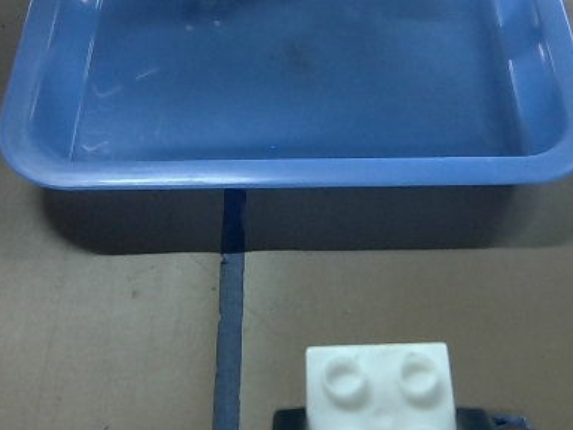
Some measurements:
### Let me know the depth of the surface at column 409, row 270. A rough figure will do.
Estimated at 298 mm.

### How far is it from the surface at column 370, row 5 over to the surface at column 409, row 270? A rough figure will do.
163 mm

### Need the closer of the surface at column 269, row 287 and the surface at column 370, row 5 to the camera.
The surface at column 269, row 287, it seems.

### How much greater is the camera distance to the surface at column 143, row 27 than to the surface at column 61, row 311? A rough figure will do.
Just about 81 mm.

